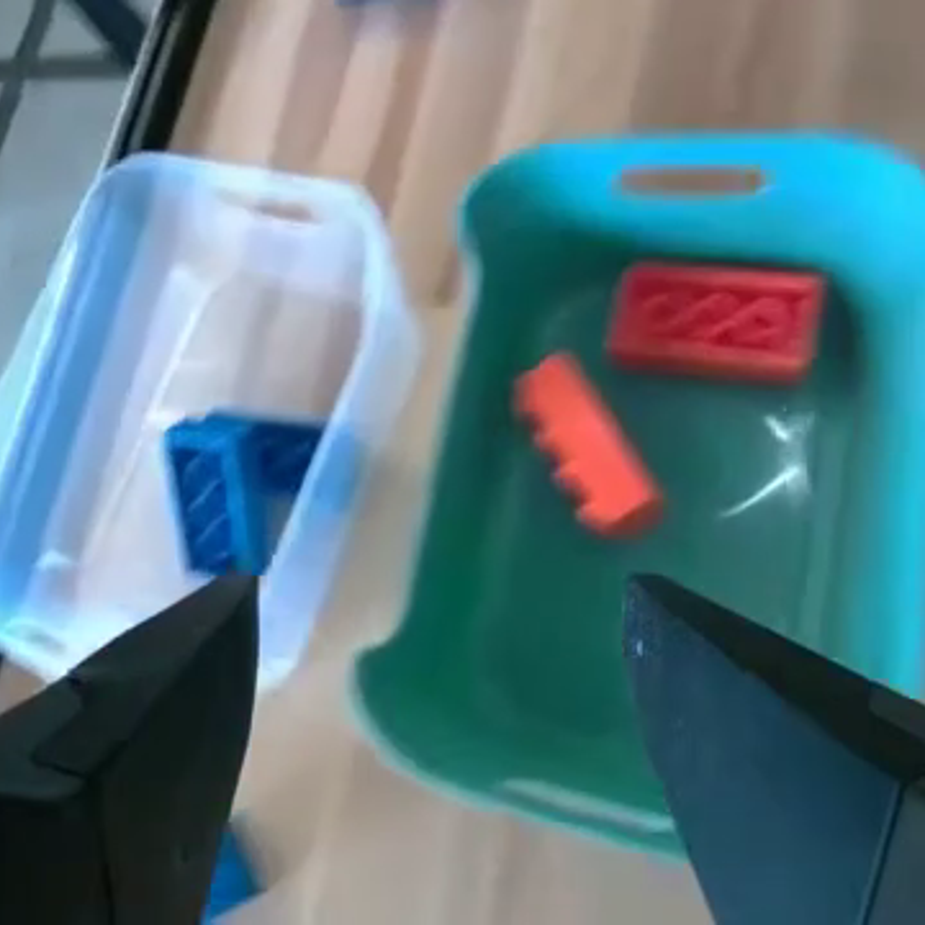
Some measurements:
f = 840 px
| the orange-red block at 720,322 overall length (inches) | 2.6 |
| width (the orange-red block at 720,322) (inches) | 1.5 |
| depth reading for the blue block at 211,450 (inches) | 12.4 |
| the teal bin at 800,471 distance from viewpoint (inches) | 11.2 |
